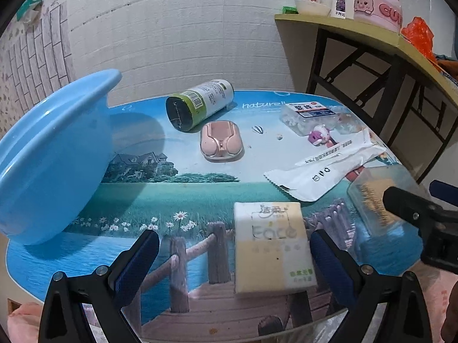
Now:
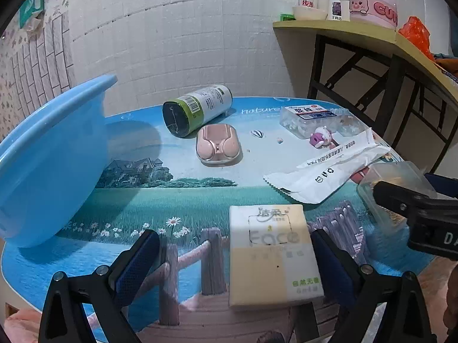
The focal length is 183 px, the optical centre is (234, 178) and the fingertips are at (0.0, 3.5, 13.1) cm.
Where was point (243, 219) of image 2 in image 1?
[247, 215]
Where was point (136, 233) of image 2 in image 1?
[145, 227]
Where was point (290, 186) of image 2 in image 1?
[289, 183]
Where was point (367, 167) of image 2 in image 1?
[362, 166]
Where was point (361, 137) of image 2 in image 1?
[358, 137]
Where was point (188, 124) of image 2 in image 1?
[191, 119]
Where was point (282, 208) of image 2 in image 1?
[281, 205]
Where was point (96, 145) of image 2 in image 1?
[102, 142]
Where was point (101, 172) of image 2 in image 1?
[106, 167]
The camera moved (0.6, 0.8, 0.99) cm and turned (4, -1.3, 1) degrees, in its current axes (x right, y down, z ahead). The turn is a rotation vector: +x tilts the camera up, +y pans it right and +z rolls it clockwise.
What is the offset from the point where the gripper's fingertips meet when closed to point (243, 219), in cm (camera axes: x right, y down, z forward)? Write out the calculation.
Match in image 1: (247, 215)
Lens distortion: small
With the camera's turn undone = (247, 215) rotated by (-4, 1.3, -1) degrees = (252, 228)
Parallax in x = 252 - 243 = 9 px, too small to triangulate
Estimated depth ≈ 10.6 cm
Right of the camera = (x - centre x) × depth / focal length = (243 - 234) × 10.6 / 183 = 0.5 cm
Down from the camera = (y - centre y) × depth / focal length = (219 - 178) × 10.6 / 183 = 2.4 cm
From the fingertips = (right, down, depth) - fingertips = (0.5, 2.4, 10.6) - (0.0, 3.5, 13.1) = (0.5, -1.1, -2.5) cm
Between the fingers? maybe
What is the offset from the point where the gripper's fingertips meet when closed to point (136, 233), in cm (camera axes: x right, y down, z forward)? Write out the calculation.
Match in image 1: (145, 227)
Lens distortion: too large to triangulate
Estimated depth ≈ 11.9 cm
Right of the camera ≈ -7.3 cm
Down from the camera ≈ 4.1 cm
From the fingertips = (right, down, depth) - fingertips = (-7.3, 4.1, 11.9) - (0.0, 3.5, 13.1) = (-7.3, 0.6, -1.2) cm
Between the fingers? no
